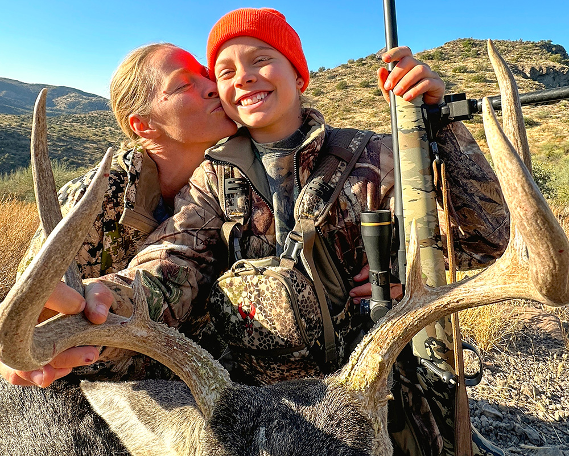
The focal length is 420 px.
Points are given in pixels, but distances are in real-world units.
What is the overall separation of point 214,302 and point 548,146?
87.3 ft

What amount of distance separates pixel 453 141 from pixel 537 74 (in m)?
54.9

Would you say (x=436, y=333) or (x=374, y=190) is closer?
(x=436, y=333)

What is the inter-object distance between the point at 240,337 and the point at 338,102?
40.1m

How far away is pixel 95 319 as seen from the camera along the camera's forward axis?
2062 millimetres

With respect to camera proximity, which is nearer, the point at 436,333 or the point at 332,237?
the point at 436,333

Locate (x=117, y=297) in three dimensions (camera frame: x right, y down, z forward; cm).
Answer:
(-100, 42, 254)

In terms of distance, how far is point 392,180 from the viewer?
10.2ft

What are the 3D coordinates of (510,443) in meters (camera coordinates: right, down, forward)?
(1.97, 1.88, 3.69)

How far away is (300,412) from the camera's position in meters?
2.08

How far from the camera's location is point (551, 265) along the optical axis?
4.82 ft

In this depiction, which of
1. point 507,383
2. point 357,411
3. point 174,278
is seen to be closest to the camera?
point 357,411

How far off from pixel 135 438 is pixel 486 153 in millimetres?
22112

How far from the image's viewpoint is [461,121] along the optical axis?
2801 millimetres

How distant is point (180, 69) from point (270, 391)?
2828mm

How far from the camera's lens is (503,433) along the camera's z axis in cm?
378

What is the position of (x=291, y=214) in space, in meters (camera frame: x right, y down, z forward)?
(0.05, -0.10, 3.21)

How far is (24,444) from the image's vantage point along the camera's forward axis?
3006mm

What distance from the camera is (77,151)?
34812 mm

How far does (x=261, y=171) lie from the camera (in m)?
3.38

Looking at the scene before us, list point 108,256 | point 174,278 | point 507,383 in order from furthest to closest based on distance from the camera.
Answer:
point 507,383 → point 108,256 → point 174,278

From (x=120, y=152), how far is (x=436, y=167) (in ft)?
9.15

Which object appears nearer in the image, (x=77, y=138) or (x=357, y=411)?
(x=357, y=411)
